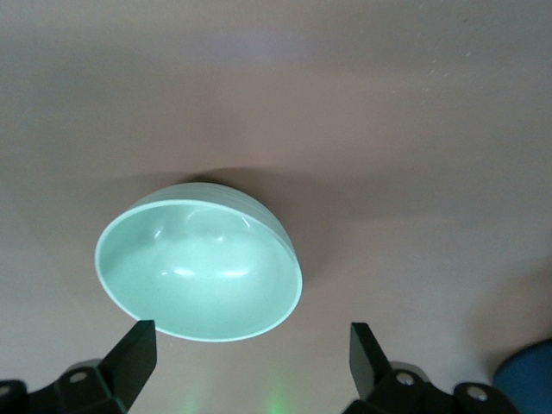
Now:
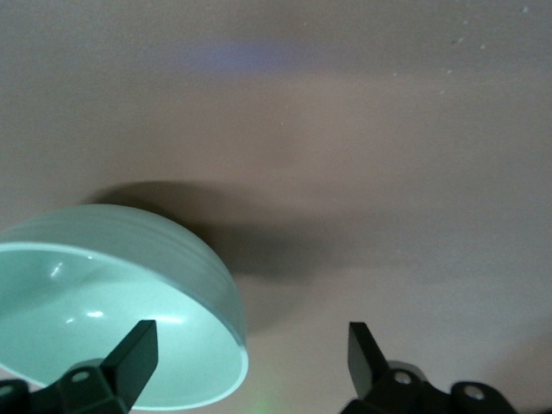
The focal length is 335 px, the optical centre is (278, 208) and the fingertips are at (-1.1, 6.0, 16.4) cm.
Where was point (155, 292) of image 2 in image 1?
[225, 251]
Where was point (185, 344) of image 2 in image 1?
[242, 294]
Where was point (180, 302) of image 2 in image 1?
[242, 259]
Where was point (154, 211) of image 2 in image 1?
[229, 188]
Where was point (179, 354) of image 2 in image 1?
[239, 300]
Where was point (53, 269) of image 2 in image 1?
[156, 232]
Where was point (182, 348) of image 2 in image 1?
[239, 298]
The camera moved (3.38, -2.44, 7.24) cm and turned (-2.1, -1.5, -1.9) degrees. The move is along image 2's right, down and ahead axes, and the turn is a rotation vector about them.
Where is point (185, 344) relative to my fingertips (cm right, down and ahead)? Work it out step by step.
In image 1: (242, 294)
Lens distortion: small
Corrected for the turn = (242, 294) rotated by (2.1, 1.5, 1.9) degrees = (249, 280)
Disparity in x = 249 - 185 = 64 px
Pixels from centre = 249 - 278 = -29 px
Depth = (focal length × move right - pixels from centre × move ahead) / disparity = (335 × 3.38 - (-29) × 7.24) / 64 = (1132.3 - (-209.96)) / 64 = 1342.26 / 64 = 21.0 cm
Right of the camera = (x - centre x) × depth / focal length = (185 - 278) × 21.0 / 335 = -5.8 cm
Down from the camera = (y - centre y) × depth / focal length = (344 - 208) × 21.0 / 335 = 8.5 cm
From the fingertips = (right, down, depth) - fingertips = (-5.8, 8.5, 21.0) - (-1.1, 6.0, 16.4) = (-4.7, 2.5, 4.6) cm
Would closing now pinch that exact spot? no
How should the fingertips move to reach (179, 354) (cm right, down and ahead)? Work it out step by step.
In image 1: (239, 300)
Lens distortion: small
Corrected for the turn = (239, 300) rotated by (2.1, 1.5, 1.9) degrees = (245, 286)
Disparity in y = 286 - 354 = -68 px
Pixels from centre = 286 - 208 = 78 px
Depth = (focal length × move down - pixels from centre × move ahead) / disparity = (335 × (-2.44) - 78 × 7.24) / (-68) = (-817.4 - 564.72) / (-68) = -1382.12 / (-68) = 20.3 cm
Right of the camera = (x - centre x) × depth / focal length = (179 - 278) × 20.3 / 335 = -6.0 cm
Down from the camera = (y - centre y) × depth / focal length = (354 - 208) × 20.3 / 335 = 8.8 cm
From the fingertips = (right, down, depth) - fingertips = (-6.0, 8.8, 20.3) - (-1.1, 6.0, 16.4) = (-4.9, 2.8, 3.9) cm
Would closing now pinch that exact spot? no
